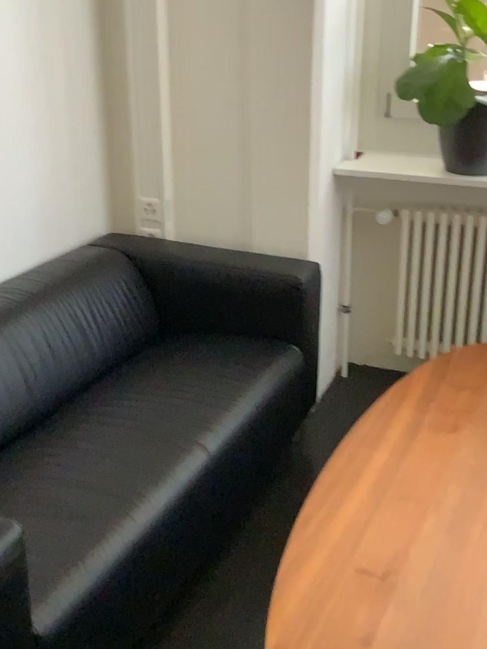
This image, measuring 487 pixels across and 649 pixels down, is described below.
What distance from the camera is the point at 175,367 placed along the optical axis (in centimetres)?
262

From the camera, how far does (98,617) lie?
186cm

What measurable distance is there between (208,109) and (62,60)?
0.52m

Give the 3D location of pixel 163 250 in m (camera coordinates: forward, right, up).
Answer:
(2.95, -0.28, 0.26)

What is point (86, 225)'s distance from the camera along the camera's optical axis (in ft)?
10.4

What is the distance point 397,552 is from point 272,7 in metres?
1.78

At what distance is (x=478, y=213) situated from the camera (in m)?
3.07

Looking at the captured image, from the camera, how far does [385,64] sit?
325cm

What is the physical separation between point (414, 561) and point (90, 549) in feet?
2.23

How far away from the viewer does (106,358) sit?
2786 mm

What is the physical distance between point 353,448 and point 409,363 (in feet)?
4.29

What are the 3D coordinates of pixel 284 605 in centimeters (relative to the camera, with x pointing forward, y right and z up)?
(171, 8, -55)

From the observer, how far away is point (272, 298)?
2.83m

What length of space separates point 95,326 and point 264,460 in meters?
0.69

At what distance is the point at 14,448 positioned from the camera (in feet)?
7.40

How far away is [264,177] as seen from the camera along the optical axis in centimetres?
297

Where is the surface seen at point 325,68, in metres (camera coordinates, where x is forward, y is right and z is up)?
(2.83, 0.27, 0.86)
